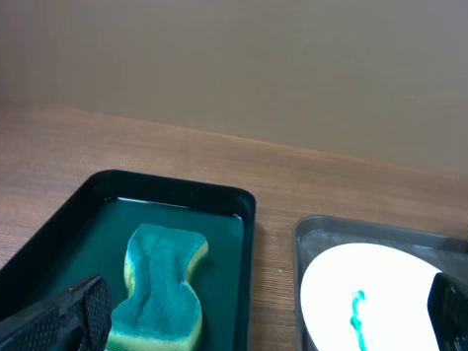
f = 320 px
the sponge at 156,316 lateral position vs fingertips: 3 inches left.
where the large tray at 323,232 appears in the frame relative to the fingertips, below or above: Above.
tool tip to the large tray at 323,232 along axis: 10 inches.
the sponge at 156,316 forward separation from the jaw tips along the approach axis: 4 inches.
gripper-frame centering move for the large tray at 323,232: 3 inches right, 7 inches down.
